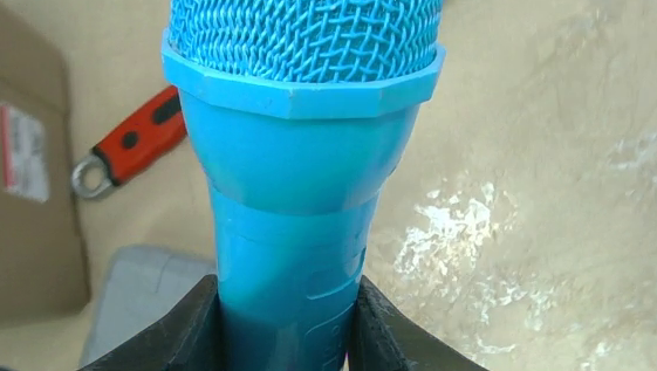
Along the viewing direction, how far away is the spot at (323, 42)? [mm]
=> Approx. 72 mm
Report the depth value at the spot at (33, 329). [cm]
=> Approx. 34.1 cm
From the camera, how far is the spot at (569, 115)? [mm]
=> Approx. 325 mm
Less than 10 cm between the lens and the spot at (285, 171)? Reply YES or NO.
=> YES
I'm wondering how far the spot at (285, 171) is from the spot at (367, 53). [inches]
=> Approx. 0.9 in
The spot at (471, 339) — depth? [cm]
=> Approx. 30.5 cm
